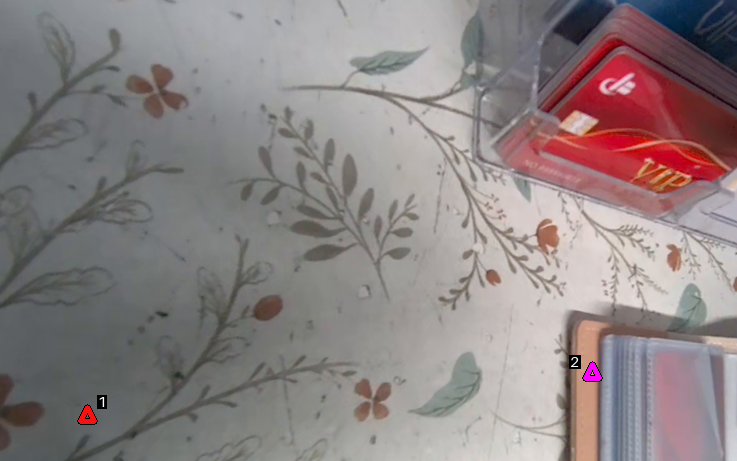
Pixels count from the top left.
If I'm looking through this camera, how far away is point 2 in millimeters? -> 179 millimetres.
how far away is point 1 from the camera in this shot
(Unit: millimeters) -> Approximately 125 millimetres.
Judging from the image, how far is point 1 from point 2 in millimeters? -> approx 156 millimetres
